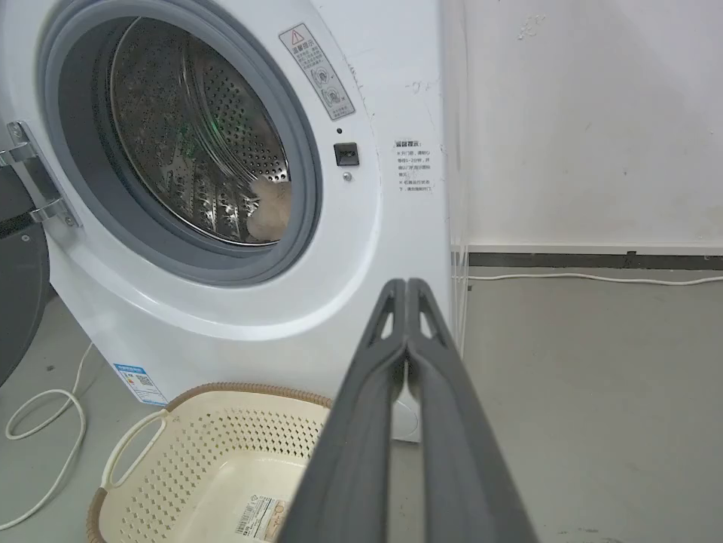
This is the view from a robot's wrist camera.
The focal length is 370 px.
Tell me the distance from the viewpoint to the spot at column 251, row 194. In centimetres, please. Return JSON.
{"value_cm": 67.3}
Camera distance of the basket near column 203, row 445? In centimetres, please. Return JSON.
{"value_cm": 61.2}
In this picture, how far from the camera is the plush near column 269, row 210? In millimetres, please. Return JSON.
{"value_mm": 655}
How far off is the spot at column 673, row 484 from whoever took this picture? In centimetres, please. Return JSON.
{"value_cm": 47.1}
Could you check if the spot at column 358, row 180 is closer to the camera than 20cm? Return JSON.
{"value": false}
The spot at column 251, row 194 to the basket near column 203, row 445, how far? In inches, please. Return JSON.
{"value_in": 16.6}
